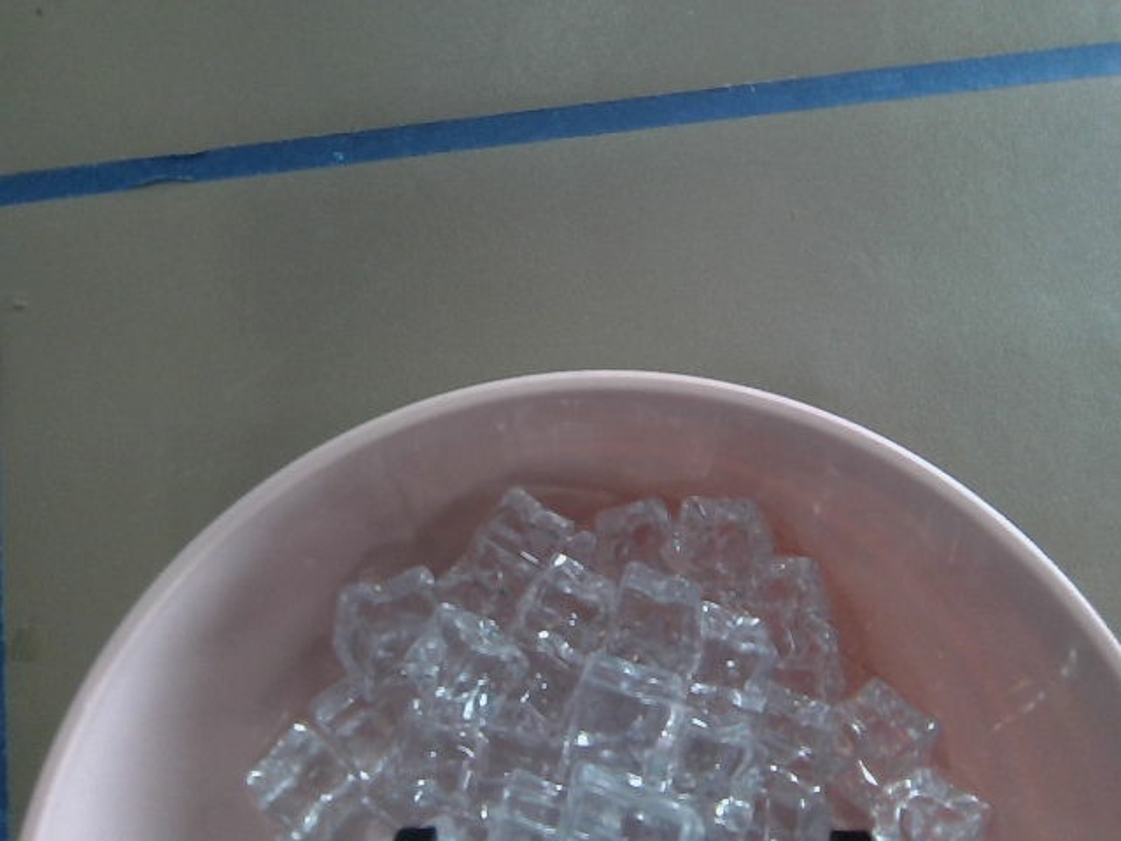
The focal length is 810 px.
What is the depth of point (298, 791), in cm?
19.1
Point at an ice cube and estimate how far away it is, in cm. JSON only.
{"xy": [655, 622], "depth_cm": 19.1}
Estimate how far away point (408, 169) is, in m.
0.251
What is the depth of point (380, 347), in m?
0.246
